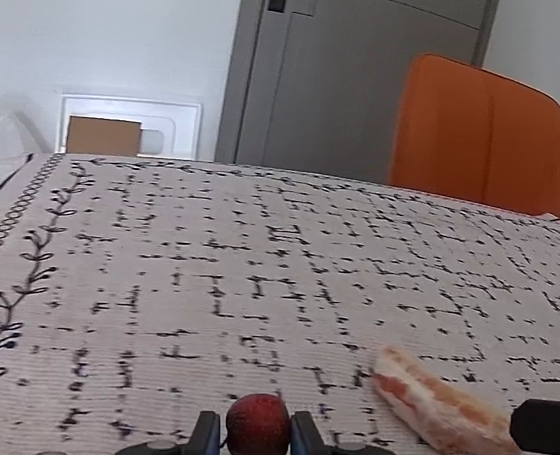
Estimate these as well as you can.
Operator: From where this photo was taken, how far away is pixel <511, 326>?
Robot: 0.3 meters
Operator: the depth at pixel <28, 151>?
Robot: 1.4 meters
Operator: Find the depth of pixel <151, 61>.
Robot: 1.6 meters
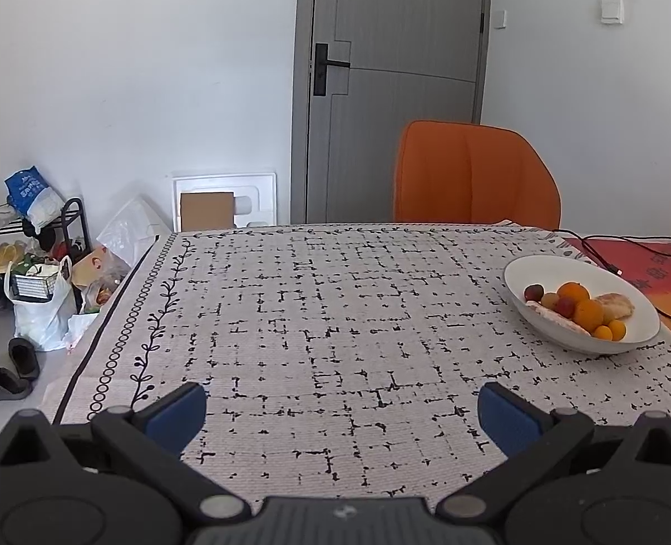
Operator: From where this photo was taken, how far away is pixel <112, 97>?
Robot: 1.5 meters
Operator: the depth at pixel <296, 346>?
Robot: 0.4 meters
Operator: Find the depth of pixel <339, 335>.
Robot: 0.4 meters
